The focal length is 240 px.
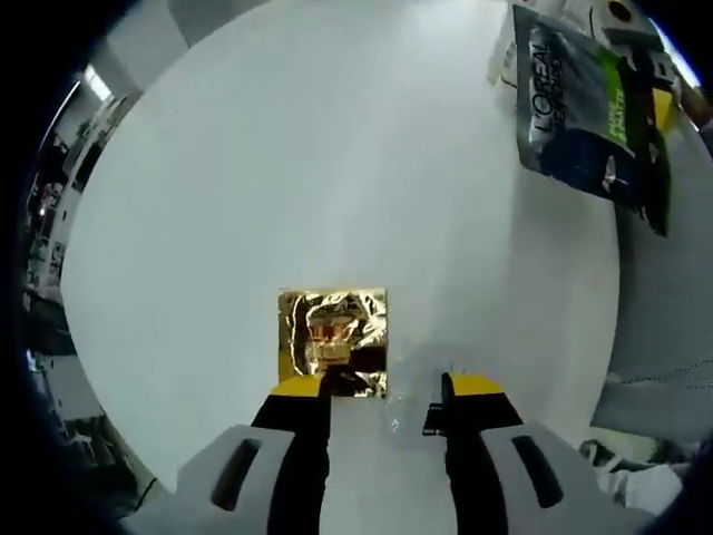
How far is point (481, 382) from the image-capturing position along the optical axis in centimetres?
9.0

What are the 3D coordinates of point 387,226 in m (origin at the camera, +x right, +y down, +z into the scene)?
(0.004, -0.029, 0.140)

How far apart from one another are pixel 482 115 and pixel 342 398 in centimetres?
24.0

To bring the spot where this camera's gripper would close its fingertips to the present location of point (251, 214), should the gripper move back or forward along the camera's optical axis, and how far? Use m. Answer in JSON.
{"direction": "forward", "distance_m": 0.020}

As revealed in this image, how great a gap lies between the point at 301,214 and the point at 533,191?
0.554ft

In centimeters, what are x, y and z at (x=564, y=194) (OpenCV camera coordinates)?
(15.4, -6.7, 14.4)

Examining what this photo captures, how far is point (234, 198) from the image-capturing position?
0.15m

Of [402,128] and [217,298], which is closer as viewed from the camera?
[217,298]

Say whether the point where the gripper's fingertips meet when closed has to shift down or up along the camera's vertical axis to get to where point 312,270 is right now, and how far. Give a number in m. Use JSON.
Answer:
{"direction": "up", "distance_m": 0.053}

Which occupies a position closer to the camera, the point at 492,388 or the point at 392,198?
the point at 492,388

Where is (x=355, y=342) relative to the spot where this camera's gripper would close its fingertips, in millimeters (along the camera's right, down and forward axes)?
(-11, -13, 4)

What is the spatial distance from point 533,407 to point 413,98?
0.26m

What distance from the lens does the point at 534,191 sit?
144 millimetres

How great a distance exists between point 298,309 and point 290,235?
0.05 m

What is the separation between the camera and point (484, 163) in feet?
0.48

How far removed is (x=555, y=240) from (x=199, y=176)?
0.986ft

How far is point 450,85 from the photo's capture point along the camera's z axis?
0.550ft

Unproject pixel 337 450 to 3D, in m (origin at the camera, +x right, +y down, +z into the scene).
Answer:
(-0.027, 0.110, 0.116)

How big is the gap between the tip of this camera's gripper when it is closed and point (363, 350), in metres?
0.01

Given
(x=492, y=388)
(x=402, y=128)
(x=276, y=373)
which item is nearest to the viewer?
(x=492, y=388)

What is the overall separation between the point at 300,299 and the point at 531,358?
15.1 centimetres

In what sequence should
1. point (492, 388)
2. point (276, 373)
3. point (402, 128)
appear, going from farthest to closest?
point (402, 128)
point (276, 373)
point (492, 388)

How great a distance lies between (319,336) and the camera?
129 millimetres

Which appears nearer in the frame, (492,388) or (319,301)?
(492,388)

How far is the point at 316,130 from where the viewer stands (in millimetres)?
157

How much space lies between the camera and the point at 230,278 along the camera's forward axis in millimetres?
137

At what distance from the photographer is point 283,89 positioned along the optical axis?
17.2 cm
